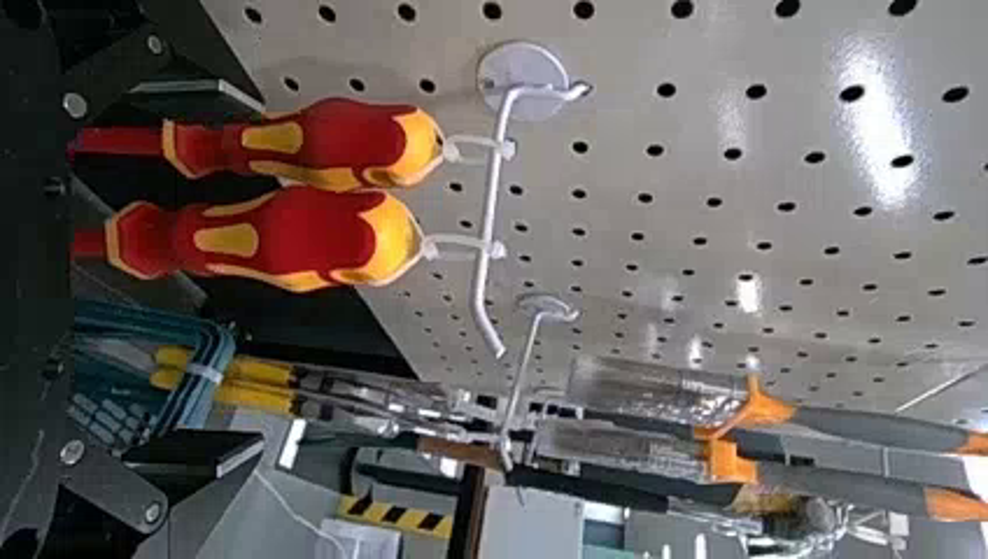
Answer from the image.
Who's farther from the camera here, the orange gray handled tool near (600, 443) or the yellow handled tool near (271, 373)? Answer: yellow handled tool
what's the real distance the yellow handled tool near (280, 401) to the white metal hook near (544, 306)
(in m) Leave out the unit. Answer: 0.172
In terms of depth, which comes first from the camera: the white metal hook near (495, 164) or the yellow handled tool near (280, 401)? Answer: white metal hook
